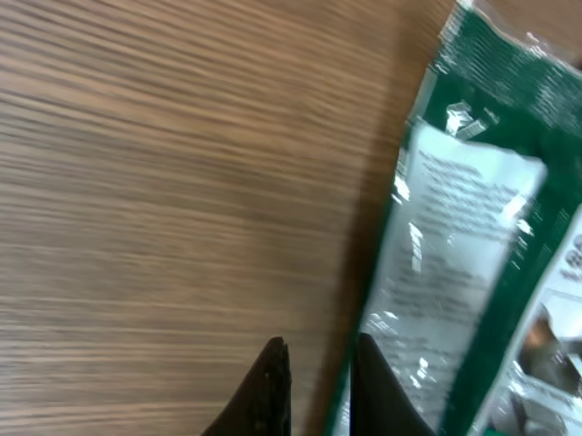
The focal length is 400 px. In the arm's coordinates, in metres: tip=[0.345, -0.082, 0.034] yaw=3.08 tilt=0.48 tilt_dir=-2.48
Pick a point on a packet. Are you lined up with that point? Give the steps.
Packet: at (535, 241)
Where the gripper would land: (270, 295)
Gap right in the image ~ 0.108 m
Gap up in the image ~ 0.015 m
Image right, in the arm's axes = (cos(yaw), sin(yaw)) = (cos(3.08), sin(3.08)) = (-0.998, 0.062)
Image up, in the arm's axes = (-sin(yaw), cos(yaw)) = (-0.062, -0.998)
Move = gap right * image right + gap up * image up = 0.108 * (-0.998, 0.062) + 0.015 * (-0.062, -0.998) = (-0.109, -0.008) m
Target = tip + move = (0.345, -0.082) + (-0.109, -0.008) = (0.236, -0.090) m
Length of the move = sqrt((-0.109)**2 + (-0.008)**2) = 0.109 m
Lined up (within 0.02 m)? 0.109 >= 0.02, so no
